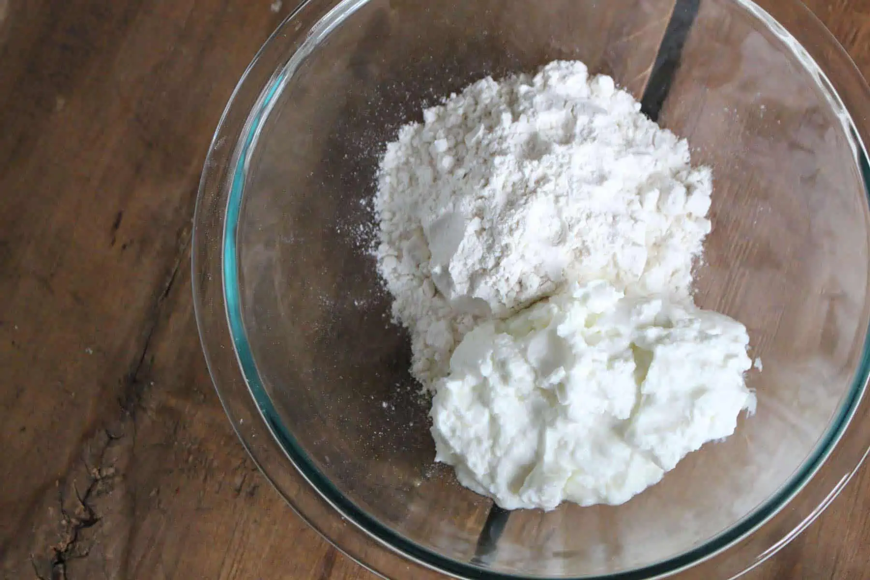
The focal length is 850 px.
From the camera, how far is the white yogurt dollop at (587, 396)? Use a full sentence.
The white yogurt dollop at (587, 396) sits 27.5 centimeters from the camera.
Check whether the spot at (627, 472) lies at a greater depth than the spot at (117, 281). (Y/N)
N.
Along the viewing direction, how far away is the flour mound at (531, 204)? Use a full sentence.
The z-distance from the camera to the flour mound at (531, 204) is 28.7 centimeters.
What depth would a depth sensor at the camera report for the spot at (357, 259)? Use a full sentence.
The estimated depth of the spot at (357, 259) from the camera is 32.4 centimeters.
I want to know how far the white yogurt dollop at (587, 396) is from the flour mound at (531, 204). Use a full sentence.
The 3D distance between the white yogurt dollop at (587, 396) and the flour mound at (531, 204) comes to 6.6 centimeters.
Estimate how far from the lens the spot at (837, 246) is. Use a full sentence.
The camera sees the spot at (837, 246) at a depth of 31.4 centimeters.
